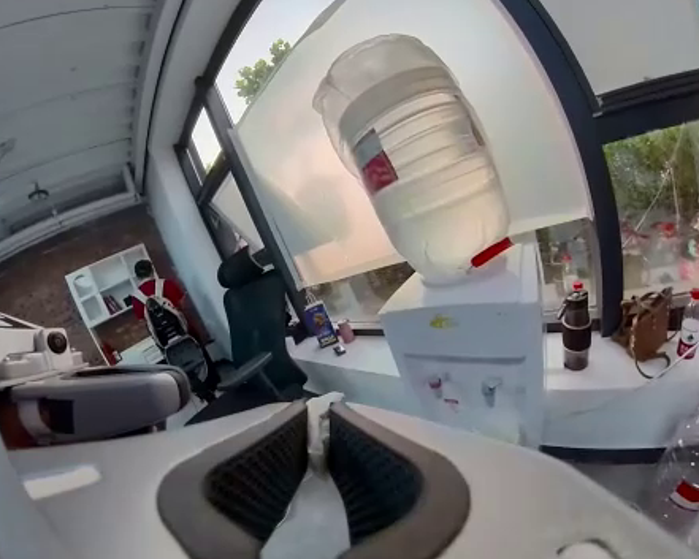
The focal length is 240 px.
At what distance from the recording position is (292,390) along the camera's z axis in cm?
100.5

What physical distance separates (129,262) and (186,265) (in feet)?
2.539

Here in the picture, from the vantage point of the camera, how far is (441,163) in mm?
350

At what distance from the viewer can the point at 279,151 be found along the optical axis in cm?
128.8

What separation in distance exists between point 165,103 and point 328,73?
6.616 feet

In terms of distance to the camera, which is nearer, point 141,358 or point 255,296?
point 255,296

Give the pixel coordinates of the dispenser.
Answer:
(471,349)

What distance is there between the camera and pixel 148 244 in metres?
2.341

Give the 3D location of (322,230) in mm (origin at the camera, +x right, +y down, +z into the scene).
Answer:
(-153, -286, 1365)

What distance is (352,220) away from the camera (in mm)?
1212

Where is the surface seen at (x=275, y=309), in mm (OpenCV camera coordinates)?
(-353, 143, 1095)

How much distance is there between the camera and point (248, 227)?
1.893 meters

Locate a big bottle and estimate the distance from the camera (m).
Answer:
(423,157), 0.353 m

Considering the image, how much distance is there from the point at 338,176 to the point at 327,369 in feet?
3.396

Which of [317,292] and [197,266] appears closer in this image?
[317,292]

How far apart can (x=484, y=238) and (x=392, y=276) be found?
35.52 inches

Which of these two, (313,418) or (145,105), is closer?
(313,418)

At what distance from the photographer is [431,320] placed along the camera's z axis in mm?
417

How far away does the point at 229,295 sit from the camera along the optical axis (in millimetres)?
1294
